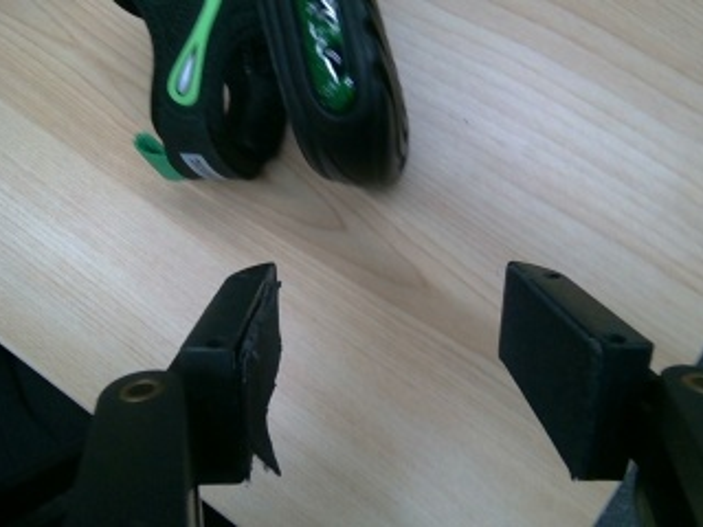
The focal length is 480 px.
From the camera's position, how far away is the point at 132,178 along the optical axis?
0.20 m

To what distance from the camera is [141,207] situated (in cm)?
19.9

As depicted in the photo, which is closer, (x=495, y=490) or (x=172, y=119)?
(x=172, y=119)

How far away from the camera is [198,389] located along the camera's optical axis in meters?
0.07

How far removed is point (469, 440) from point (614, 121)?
141 mm

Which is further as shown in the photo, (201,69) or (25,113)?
(25,113)

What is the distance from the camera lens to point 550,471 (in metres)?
0.18

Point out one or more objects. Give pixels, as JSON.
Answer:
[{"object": "green-trimmed sandal", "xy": [271, 88]}]

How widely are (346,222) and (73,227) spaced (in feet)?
0.38

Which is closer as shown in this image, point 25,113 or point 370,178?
point 370,178

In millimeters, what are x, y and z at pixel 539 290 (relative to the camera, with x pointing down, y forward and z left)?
(5, 87, -34)

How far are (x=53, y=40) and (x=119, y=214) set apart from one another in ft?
0.28

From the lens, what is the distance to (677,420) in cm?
6.2

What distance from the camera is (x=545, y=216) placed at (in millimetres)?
191

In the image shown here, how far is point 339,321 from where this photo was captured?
0.19m

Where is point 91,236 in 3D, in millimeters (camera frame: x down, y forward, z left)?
(-12, 199, 109)

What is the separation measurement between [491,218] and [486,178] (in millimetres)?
16

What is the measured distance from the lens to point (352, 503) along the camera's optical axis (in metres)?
0.18
